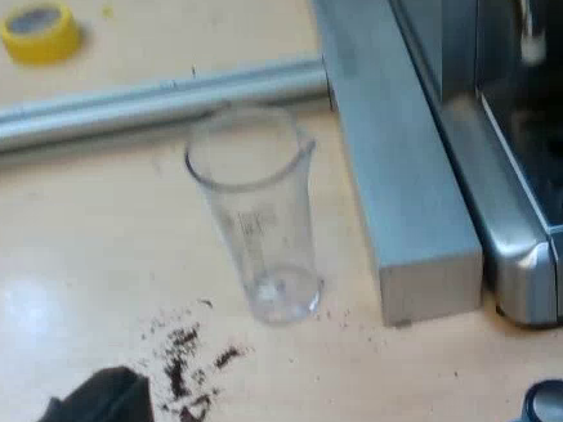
Which is closer to the camera if you compare the rail and the yellow tape roll? Use a full sentence.
Measured from the camera, the closer of the rail and the yellow tape roll is the rail.
the yellow tape roll, width
A rough figure will do. Use a full sentence.
The yellow tape roll measures 54mm across.
How far is it from the yellow tape roll at (41, 32) over to the rail at (121, 108)? A rough figure will do. Use a full sentence.
A string stretched from the yellow tape roll to the rail would measure 138mm.
